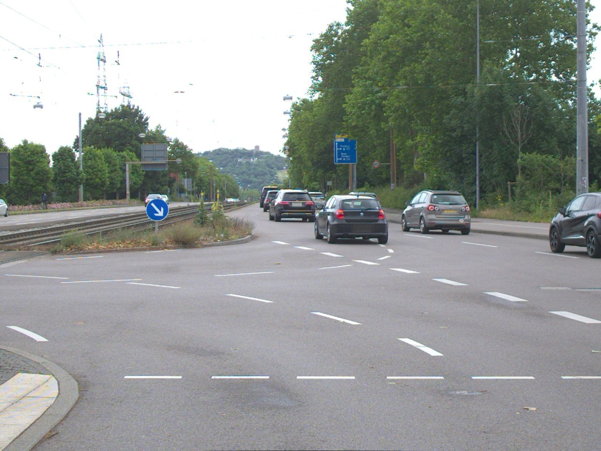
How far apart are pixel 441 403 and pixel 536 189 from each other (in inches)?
1950

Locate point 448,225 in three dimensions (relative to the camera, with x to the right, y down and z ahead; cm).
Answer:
(517, 0, 4502)

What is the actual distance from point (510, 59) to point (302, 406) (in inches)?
2303

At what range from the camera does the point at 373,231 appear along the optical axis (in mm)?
35858

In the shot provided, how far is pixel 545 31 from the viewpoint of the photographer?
2666 inches

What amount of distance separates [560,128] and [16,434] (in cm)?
5697

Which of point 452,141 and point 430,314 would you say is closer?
point 430,314

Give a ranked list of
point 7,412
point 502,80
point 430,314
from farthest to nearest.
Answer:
point 502,80 → point 430,314 → point 7,412

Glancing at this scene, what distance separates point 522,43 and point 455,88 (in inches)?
179

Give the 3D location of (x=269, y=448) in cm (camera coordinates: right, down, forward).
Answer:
(-20, 138, 801)

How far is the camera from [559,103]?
62337mm

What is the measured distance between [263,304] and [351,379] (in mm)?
7106

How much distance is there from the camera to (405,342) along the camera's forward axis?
1355 cm

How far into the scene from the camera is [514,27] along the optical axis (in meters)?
67.5

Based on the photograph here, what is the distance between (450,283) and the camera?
21974 millimetres

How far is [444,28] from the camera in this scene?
6902cm

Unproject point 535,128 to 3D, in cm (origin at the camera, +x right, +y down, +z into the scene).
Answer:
(1158, -473, 6331)

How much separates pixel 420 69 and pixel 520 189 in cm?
1225

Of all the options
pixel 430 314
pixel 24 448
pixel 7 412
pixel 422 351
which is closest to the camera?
pixel 24 448

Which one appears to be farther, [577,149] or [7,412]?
[577,149]

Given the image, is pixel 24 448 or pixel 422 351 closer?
pixel 24 448

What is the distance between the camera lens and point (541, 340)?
45.2ft

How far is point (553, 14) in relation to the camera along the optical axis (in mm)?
65957
